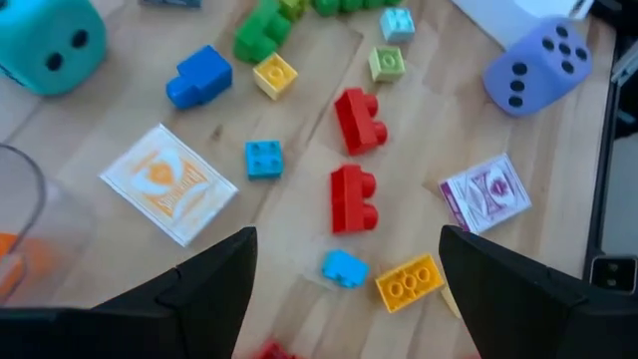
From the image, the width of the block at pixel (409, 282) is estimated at 3.4 centimetres.
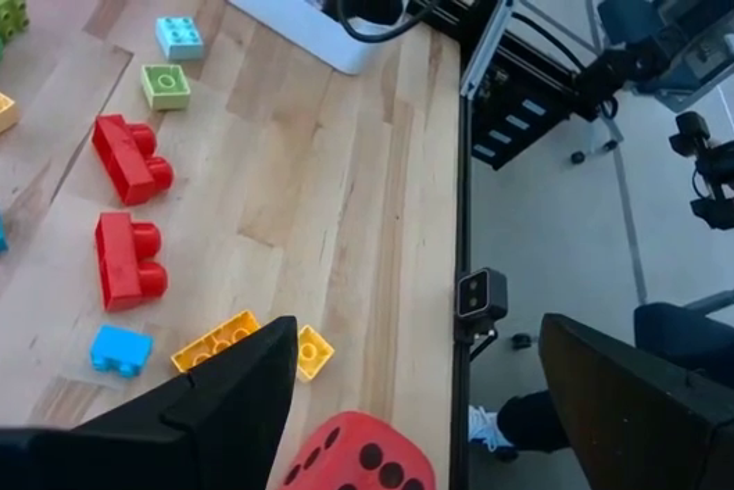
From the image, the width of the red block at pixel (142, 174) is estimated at 4.2 centimetres.
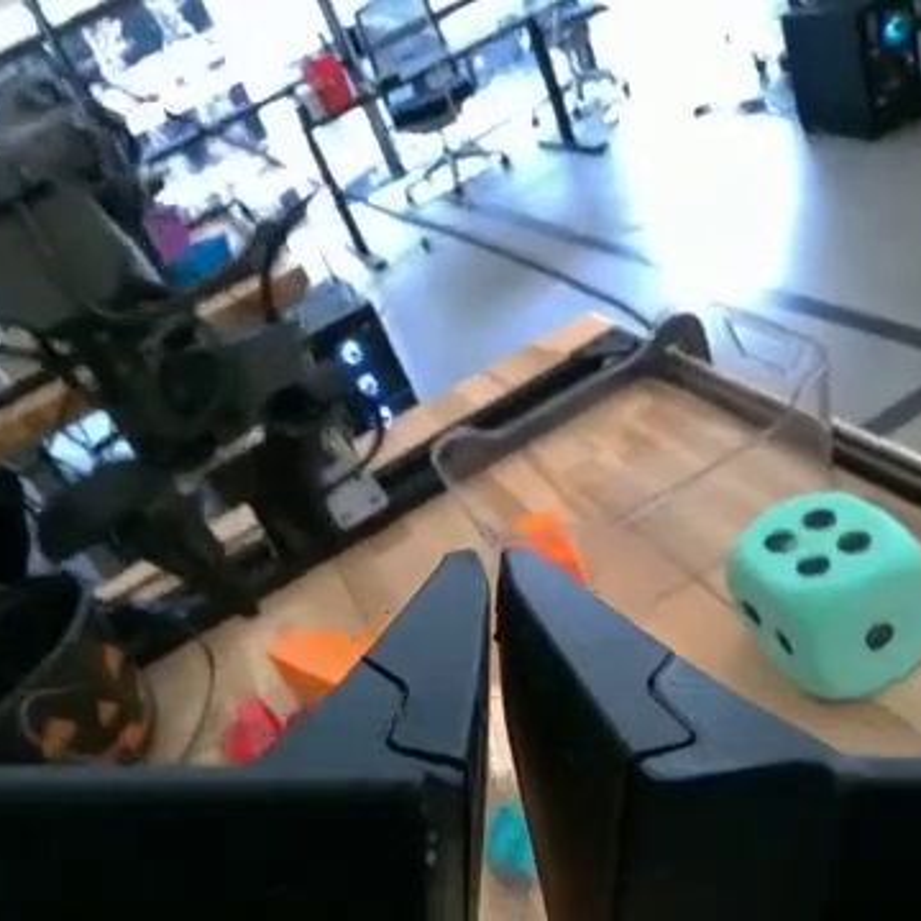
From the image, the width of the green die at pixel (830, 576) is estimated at 10.0 centimetres.
